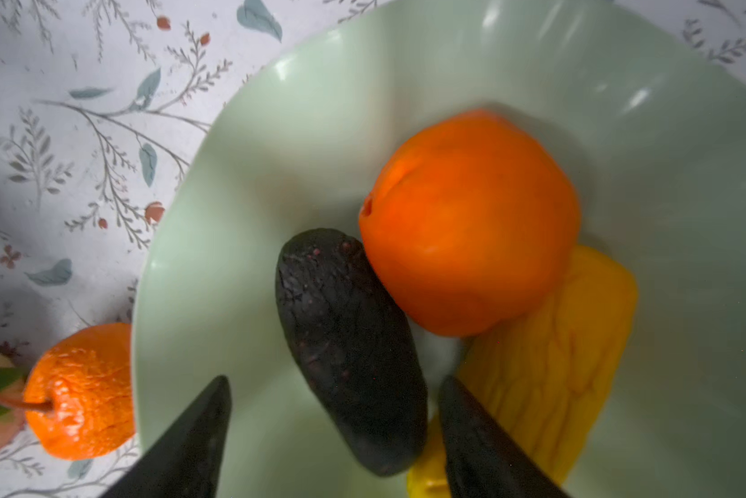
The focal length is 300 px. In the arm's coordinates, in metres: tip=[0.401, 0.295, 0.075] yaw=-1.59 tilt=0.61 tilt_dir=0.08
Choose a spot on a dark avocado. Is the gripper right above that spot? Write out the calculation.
Dark avocado: at (347, 333)
Spot straight below the gripper: (335, 382)
Offset right in the picture: about 0.004 m
Offset up in the picture: about 0.015 m
Picture right, in the arm's axes = (cos(yaw), sin(yaw)) = (cos(-1.59), sin(-1.59)) = (-0.019, -1.000)
Picture up, in the arm's axes = (-sin(yaw), cos(yaw)) = (1.000, -0.019)
Move = offset right * picture right + offset up * picture up = 0.004 * (-0.019, -1.000) + 0.015 * (1.000, -0.019) = (0.015, -0.004) m
New position = tip + move = (0.401, 0.295) + (0.015, -0.004) = (0.416, 0.291) m
Distance to move = sqrt(0.015^2 + (-0.004)^2) = 0.016 m
Lined up (within 0.02 m)? 0.016 < 0.02, so yes
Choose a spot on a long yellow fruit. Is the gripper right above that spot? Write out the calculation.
Long yellow fruit: at (536, 369)
Spot straight below the gripper: (335, 382)
Offset right in the picture: about 0.070 m
Offset up in the picture: about 0.002 m
Picture right, in the arm's axes = (cos(yaw), sin(yaw)) = (cos(-1.59), sin(-1.59)) = (-0.019, -1.000)
Picture up, in the arm's axes = (-sin(yaw), cos(yaw)) = (1.000, -0.019)
Move = offset right * picture right + offset up * picture up = 0.070 * (-0.019, -1.000) + 0.002 * (1.000, -0.019) = (0.001, -0.070) m
New position = tip + move = (0.401, 0.295) + (0.001, -0.070) = (0.402, 0.225) m
Distance to move = sqrt(0.001^2 + (-0.070)^2) = 0.070 m
Lined up (within 0.02 m)? 0.070 >= 0.02, so no
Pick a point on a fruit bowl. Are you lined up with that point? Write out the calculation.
Fruit bowl: at (662, 138)
Spot straight below the gripper: (335, 382)
Offset right in the picture: about 0.114 m
Offset up in the picture: about 0.076 m
Picture right, in the arm's axes = (cos(yaw), sin(yaw)) = (cos(-1.59), sin(-1.59)) = (-0.019, -1.000)
Picture up, in the arm's axes = (-sin(yaw), cos(yaw)) = (1.000, -0.019)
Move = offset right * picture right + offset up * picture up = 0.114 * (-0.019, -1.000) + 0.076 * (1.000, -0.019) = (0.074, -0.115) m
New position = tip + move = (0.401, 0.295) + (0.074, -0.115) = (0.475, 0.180) m
Distance to move = sqrt(0.074^2 + (-0.115)^2) = 0.137 m
Lined up (within 0.02 m)? 0.137 >= 0.02, so no
